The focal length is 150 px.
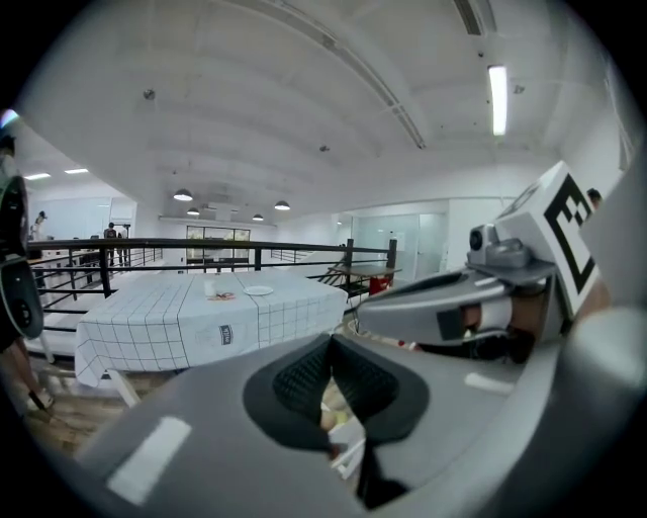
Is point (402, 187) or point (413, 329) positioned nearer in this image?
point (413, 329)

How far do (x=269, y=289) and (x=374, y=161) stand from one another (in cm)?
401.8

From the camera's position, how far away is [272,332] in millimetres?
602

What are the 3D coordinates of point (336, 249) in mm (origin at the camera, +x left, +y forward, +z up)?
(-128, 2072, 111)

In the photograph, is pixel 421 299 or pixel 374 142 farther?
pixel 374 142

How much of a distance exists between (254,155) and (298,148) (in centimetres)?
111.4

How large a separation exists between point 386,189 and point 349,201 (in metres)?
1.046

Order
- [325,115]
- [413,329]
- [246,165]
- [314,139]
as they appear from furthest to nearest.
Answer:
[246,165] > [314,139] > [325,115] > [413,329]

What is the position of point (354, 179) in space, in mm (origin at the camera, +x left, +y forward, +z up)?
(-739, 3806, 2099)

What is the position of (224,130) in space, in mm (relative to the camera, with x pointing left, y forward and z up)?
(2009, 2143, 2520)

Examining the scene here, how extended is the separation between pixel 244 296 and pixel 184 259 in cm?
647.0

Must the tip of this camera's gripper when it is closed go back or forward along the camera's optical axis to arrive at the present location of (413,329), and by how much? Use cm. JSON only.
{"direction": "back", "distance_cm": 3.0}

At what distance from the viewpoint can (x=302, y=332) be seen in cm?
70.6

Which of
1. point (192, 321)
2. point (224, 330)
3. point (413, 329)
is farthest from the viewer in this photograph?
point (224, 330)

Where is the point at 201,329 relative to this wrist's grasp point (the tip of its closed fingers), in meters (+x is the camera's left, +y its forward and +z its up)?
(0.444, 0.305, -0.198)

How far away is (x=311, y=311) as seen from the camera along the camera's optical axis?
0.735 meters

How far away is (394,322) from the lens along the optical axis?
8.9cm

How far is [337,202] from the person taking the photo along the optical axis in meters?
4.212

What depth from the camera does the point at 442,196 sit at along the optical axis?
2545 mm

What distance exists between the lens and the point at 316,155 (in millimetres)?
3381

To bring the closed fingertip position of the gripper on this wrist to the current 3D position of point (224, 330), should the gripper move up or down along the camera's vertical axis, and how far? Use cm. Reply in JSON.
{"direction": "down", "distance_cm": 21.7}

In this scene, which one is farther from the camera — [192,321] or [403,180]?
[403,180]

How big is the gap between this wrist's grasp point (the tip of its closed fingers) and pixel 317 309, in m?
0.682

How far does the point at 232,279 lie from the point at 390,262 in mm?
3058

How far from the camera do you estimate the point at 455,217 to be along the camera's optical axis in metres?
2.496

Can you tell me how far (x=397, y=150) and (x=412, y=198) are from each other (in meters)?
1.300

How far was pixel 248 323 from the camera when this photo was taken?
53.2 centimetres
